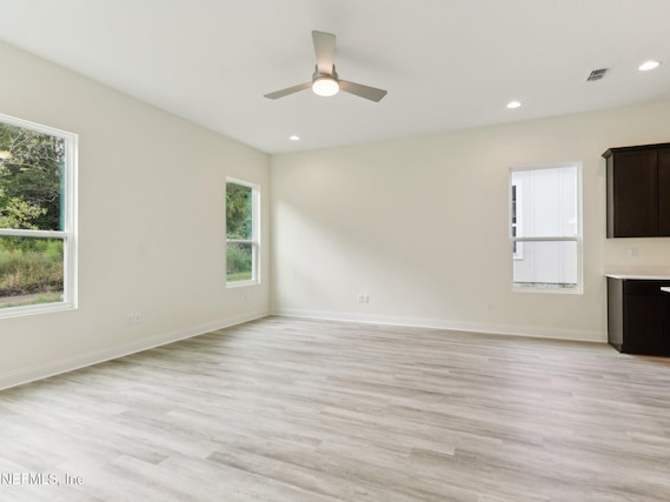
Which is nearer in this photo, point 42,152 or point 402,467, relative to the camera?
point 402,467

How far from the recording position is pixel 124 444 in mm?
2067

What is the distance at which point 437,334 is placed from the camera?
193 inches

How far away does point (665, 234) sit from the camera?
4.07 m

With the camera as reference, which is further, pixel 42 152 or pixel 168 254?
pixel 168 254

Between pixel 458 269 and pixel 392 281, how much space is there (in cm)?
101

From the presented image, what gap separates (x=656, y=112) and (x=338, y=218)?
14.2ft

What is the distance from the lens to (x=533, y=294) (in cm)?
481

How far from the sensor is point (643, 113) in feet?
14.2

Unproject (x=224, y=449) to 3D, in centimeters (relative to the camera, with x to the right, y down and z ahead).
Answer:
(-64, 116, 204)

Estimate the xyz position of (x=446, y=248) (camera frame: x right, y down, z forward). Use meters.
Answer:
(1.67, -0.04, 5.29)

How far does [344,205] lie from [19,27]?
428 centimetres

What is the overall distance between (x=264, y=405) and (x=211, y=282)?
9.68 feet

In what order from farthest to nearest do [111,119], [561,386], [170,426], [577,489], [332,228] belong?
1. [332,228]
2. [111,119]
3. [561,386]
4. [170,426]
5. [577,489]

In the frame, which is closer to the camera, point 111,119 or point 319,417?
point 319,417

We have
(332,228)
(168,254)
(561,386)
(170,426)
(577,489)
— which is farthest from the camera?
(332,228)

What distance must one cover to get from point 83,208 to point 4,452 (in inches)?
89.9

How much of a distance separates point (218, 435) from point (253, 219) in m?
4.51

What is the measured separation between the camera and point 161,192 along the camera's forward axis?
439cm

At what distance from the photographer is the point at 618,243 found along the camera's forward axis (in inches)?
175

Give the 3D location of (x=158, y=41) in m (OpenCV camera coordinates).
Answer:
(-1.49, -1.76, 2.94)

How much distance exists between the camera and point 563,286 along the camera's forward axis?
4.81 metres

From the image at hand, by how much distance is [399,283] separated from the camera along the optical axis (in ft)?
18.2
